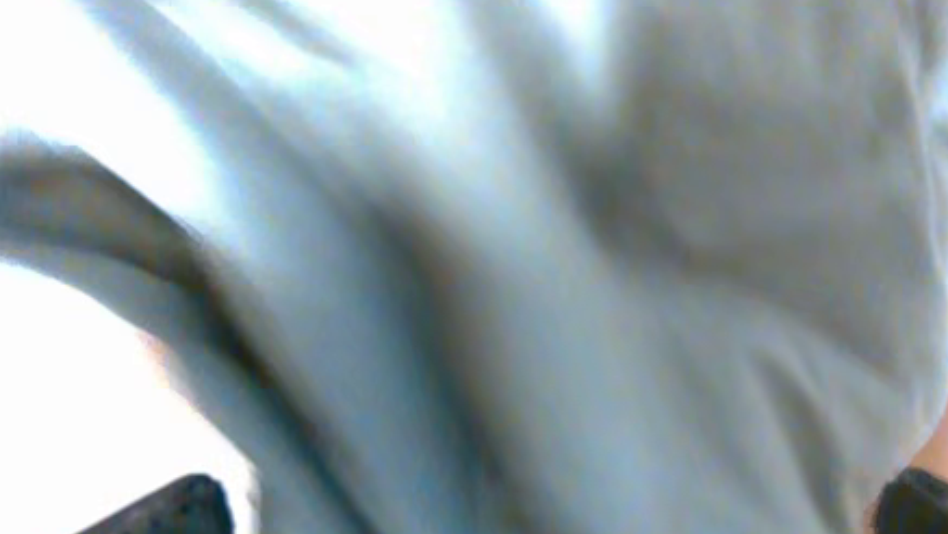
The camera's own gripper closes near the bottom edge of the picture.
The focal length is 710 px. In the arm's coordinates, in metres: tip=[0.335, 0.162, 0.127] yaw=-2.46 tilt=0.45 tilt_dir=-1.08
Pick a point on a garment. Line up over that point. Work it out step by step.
Garment: at (562, 161)
Spot straight below the gripper: (514, 354)
Offset right in the image ≈ 0.015 m
Offset up in the image ≈ 0.063 m
Image right, in the arm's axes = (cos(yaw), sin(yaw)) = (cos(-2.46), sin(-2.46)) = (-0.777, -0.630)
Image up, in the arm's axes = (-sin(yaw), cos(yaw)) = (0.630, -0.777)
Move = offset right × image right + offset up × image up = 0.015 × (-0.777, -0.630) + 0.063 × (0.630, -0.777) = (0.028, -0.058) m
Goal = tip + move = (0.335, 0.162) + (0.028, -0.058) = (0.363, 0.104) m
Length of the move = √(0.028² + (-0.058)²) = 0.064 m
Lined up to begin with (within 0.02 m)? 0.064 ≥ 0.02, so no
